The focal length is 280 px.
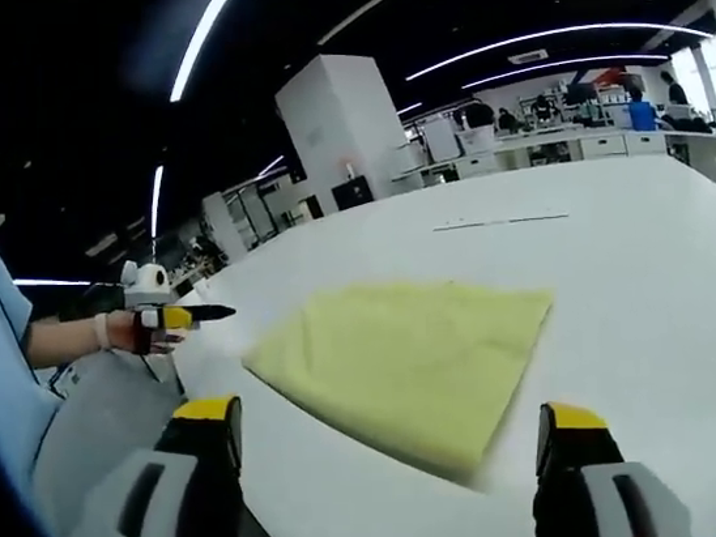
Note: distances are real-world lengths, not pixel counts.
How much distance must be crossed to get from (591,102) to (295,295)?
579.4 cm

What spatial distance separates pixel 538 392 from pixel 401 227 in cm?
59.2

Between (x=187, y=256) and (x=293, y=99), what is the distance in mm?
3829

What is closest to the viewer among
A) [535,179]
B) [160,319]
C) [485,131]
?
[160,319]

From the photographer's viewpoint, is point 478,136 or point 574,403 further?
point 478,136

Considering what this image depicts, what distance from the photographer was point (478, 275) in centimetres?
33.5

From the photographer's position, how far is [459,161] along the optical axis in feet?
7.151

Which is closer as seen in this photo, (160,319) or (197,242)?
(160,319)

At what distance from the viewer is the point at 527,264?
11.98 inches

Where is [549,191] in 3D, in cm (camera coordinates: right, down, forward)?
(45.2, -19.0, 52.8)

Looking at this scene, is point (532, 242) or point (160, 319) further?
point (532, 242)

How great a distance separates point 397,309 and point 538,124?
18.418 feet

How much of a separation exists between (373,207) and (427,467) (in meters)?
1.181

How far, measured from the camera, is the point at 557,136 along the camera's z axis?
6.148 ft

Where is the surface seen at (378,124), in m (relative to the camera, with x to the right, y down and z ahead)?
(0.203, -1.672, 2.900)

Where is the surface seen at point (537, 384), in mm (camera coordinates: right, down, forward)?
(128, 85, 156)

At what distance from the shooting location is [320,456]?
0.593 ft

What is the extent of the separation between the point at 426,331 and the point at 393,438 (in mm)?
124

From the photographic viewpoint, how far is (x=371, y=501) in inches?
5.15

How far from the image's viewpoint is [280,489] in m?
0.158

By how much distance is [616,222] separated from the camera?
27.9 cm

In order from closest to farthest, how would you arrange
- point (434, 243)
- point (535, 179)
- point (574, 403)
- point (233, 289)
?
point (574, 403) < point (434, 243) < point (535, 179) < point (233, 289)

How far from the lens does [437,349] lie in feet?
0.787
